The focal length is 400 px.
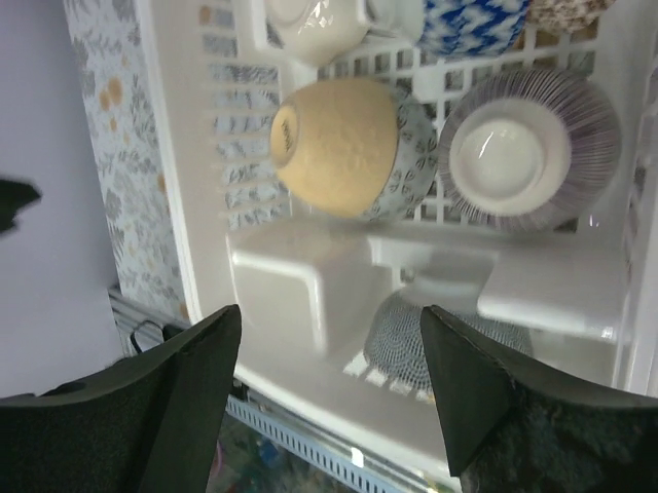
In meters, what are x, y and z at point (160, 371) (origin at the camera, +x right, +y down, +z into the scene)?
(-0.034, 0.024, 0.080)

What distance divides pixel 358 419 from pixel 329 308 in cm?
8.6

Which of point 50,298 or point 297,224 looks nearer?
point 297,224

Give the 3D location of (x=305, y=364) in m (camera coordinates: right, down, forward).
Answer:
(-0.021, 0.087, 0.311)

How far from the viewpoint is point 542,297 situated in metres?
0.209

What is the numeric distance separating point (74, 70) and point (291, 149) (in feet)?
2.010

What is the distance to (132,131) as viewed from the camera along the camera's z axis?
59.7 centimetres

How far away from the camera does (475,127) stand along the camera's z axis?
240 millimetres

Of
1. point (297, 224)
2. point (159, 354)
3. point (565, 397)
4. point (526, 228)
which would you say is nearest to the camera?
point (565, 397)

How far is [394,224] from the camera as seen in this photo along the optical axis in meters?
0.351

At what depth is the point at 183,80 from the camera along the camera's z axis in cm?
29.4

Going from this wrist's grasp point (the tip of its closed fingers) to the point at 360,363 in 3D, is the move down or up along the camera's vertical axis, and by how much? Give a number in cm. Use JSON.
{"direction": "down", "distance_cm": 6.6}

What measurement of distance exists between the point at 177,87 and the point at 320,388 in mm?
241

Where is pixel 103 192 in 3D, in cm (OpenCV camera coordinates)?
(-40.6, -10.4, 70.7)

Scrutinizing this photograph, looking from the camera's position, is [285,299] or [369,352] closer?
[369,352]

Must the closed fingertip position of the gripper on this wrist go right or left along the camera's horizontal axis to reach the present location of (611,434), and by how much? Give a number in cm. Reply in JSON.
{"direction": "right", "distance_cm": 3.6}

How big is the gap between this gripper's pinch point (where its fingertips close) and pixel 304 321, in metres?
0.181

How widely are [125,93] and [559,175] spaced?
23.10 inches

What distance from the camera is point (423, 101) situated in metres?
0.311

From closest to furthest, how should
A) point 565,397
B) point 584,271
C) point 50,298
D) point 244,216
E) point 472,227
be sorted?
point 565,397
point 584,271
point 472,227
point 244,216
point 50,298

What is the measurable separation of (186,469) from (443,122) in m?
0.285

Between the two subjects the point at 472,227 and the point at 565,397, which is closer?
the point at 565,397

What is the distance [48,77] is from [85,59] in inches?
3.52

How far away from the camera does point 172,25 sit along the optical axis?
0.282 m

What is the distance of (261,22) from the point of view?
0.325m

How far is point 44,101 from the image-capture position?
2.166 ft

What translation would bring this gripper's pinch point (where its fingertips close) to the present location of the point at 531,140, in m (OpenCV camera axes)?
(0.110, -0.080, 0.071)
